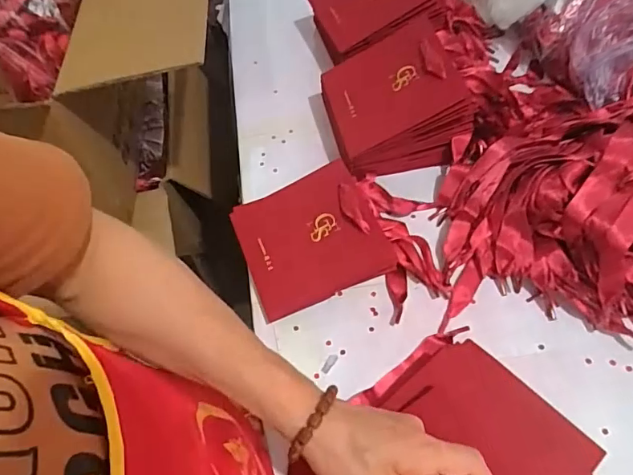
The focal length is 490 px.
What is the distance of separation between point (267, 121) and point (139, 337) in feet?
1.311

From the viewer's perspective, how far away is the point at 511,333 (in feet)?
1.517

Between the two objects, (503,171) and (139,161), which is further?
(139,161)

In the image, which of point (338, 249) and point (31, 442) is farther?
point (338, 249)

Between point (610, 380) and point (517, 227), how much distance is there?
0.160m

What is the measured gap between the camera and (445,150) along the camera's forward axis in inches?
22.30

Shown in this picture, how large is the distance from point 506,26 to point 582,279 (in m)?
0.411

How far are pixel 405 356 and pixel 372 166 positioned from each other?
222 millimetres

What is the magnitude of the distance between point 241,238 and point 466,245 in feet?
0.771

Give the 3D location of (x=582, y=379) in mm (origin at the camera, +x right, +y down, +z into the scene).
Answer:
(238, 128, 435)

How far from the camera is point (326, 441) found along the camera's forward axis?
0.294 m

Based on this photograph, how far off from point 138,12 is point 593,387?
0.716m

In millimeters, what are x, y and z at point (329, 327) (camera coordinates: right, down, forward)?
(13, 88, 475)

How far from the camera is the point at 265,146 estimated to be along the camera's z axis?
62.6 centimetres

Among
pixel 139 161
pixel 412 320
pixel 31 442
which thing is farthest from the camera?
pixel 139 161

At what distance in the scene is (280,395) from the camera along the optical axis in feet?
0.988

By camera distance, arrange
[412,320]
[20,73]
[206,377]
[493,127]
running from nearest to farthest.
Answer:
[206,377] → [412,320] → [493,127] → [20,73]

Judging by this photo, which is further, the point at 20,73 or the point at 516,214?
the point at 20,73

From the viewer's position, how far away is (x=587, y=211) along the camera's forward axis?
441mm

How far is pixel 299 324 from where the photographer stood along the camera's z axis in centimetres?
47.7

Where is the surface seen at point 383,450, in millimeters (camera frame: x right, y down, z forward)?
(40, 127, 290)

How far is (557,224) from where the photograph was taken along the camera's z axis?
47.0 centimetres

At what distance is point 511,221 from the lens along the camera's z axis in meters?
0.491
